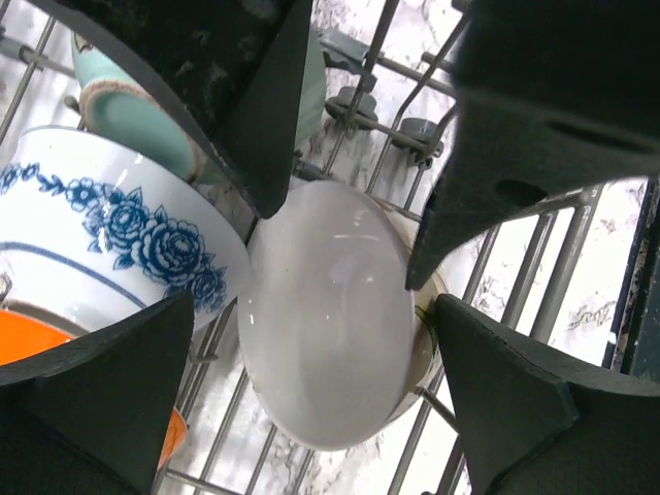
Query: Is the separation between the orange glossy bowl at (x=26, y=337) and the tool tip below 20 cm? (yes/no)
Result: Yes.
